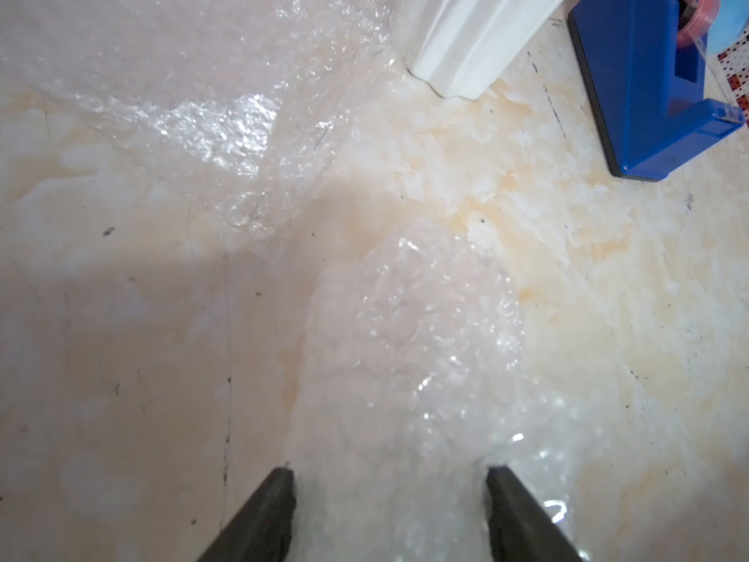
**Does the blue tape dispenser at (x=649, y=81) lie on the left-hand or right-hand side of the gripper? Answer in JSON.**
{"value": "right"}

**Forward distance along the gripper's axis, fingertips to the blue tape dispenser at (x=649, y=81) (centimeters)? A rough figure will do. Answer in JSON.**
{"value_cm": 22}

